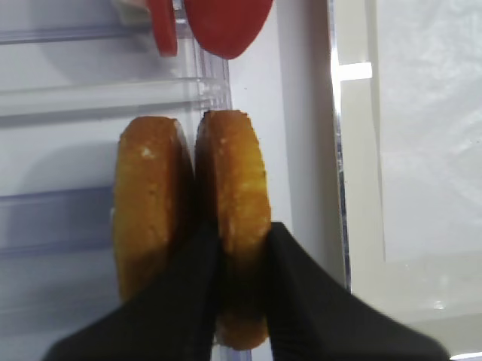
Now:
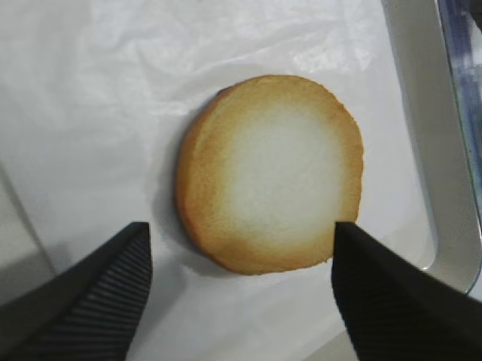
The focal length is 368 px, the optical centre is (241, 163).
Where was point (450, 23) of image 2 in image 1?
out of view
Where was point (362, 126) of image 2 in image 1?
out of view
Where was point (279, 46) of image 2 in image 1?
out of view
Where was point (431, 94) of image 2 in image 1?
out of view
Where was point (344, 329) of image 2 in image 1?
on the gripper
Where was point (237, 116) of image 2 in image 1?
out of view
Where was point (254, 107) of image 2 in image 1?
out of view
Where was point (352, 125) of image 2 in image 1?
out of view
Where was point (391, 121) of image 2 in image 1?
out of view
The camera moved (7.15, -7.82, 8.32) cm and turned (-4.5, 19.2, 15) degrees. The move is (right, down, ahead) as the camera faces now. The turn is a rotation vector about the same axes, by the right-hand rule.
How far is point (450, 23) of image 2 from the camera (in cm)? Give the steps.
Same point in image 1: out of view, so can't triangulate
Depth: about 24.0 cm
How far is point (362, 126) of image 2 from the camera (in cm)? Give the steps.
Same point in image 1: out of view, so can't triangulate
Depth: about 21.1 cm
